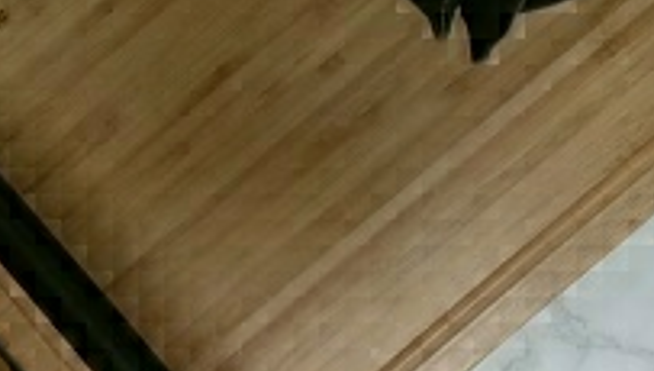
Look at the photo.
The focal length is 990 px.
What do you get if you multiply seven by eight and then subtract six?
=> Fifty
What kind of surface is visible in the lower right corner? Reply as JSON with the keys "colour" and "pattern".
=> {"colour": "white", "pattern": "marbled"}
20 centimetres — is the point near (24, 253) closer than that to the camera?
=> No
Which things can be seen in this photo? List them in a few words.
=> Wooden board, black strip, dark gripper tips, marbled surface
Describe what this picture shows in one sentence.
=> A close, slightly blurry view of a striped wooden board with a groove near its edge, with dark pointed tips at the top, a black strip at the lower left and a pale marbled surface at the lower right.
